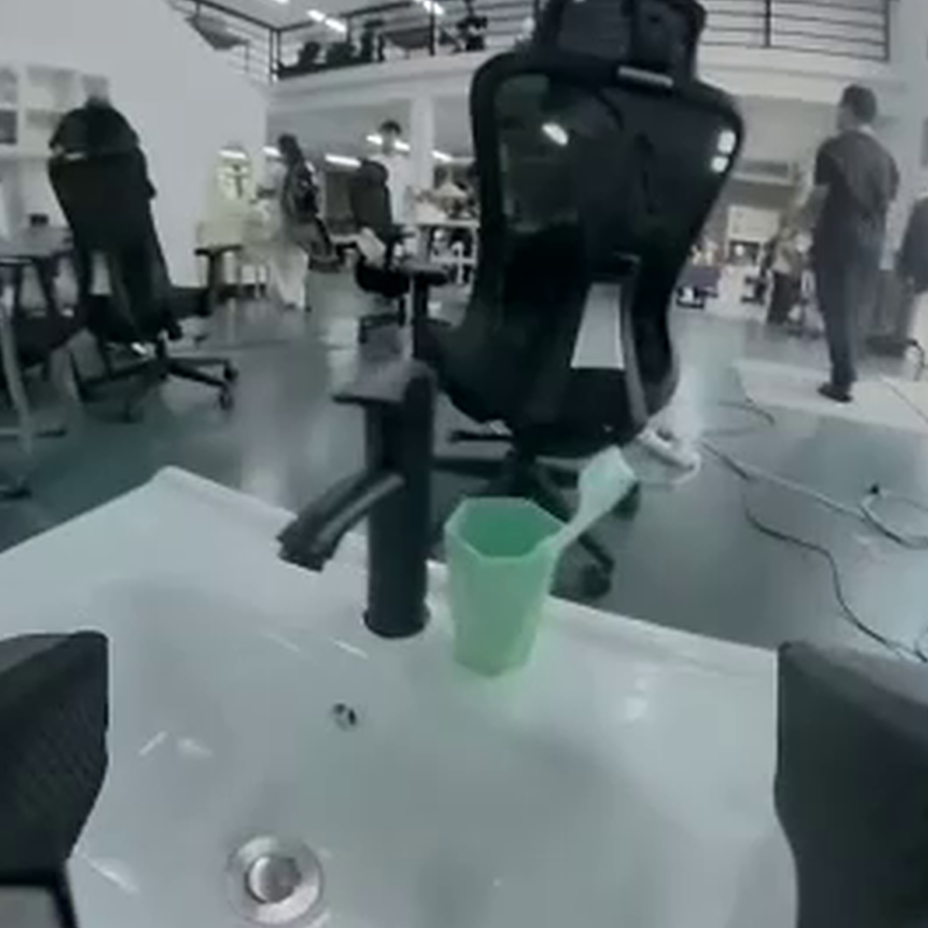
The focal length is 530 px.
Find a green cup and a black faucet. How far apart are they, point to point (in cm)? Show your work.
Green cup: at (499, 579), depth ≈ 27.8 cm
Black faucet: at (390, 506), depth ≈ 30.4 cm
Offset across the image ≈ 7.0 cm
Depth offset = 30.4 - 27.8 = 2.6 cm
Total distance = √(offset across the image² + depth offset²) = √(7.0² + 2.6²) = 7.5 cm
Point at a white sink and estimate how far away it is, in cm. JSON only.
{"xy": [169, 642], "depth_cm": 32.2}
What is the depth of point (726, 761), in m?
0.237
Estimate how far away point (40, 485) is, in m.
1.455
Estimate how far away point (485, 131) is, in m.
0.817
